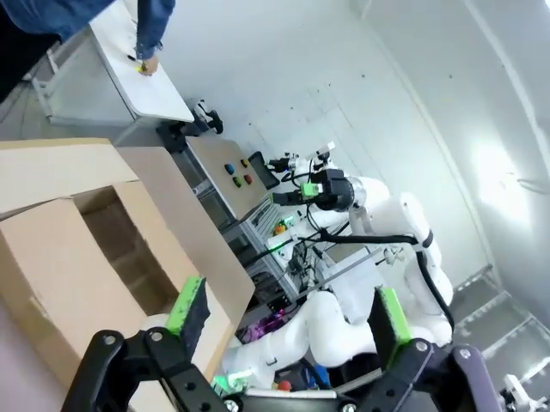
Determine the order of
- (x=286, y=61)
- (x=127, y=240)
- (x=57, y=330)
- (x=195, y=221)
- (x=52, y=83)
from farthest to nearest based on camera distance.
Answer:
(x=286, y=61) > (x=52, y=83) > (x=195, y=221) > (x=127, y=240) > (x=57, y=330)

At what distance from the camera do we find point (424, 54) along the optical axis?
7.398ft

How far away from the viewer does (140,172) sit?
2.662ft

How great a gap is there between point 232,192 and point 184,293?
1.79m

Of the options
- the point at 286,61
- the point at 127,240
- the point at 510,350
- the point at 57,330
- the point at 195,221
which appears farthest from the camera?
the point at 286,61

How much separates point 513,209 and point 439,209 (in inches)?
37.77

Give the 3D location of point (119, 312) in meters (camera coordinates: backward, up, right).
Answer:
(-0.377, -0.141, -0.215)

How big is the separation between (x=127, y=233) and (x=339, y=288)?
169.2 centimetres

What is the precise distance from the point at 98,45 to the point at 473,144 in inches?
112.69

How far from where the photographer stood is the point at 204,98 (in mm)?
3111

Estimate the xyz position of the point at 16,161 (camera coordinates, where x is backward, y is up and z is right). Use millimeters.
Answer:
(-327, 69, -364)

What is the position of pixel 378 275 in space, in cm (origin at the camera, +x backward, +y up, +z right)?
(-197.7, -43.1, 68.9)

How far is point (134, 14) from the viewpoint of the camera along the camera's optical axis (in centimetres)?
148.6

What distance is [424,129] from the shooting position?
2.96 meters

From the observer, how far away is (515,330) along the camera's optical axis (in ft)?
7.39

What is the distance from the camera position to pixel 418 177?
3.07 meters

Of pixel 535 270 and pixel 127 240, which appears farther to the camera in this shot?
pixel 535 270

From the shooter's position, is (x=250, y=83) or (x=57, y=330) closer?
(x=57, y=330)

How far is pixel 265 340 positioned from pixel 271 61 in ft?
9.34

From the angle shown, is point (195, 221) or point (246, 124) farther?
point (246, 124)

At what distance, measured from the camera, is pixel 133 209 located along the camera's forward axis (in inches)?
20.63

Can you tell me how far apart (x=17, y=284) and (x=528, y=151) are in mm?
2572

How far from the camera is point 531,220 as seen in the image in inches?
78.44
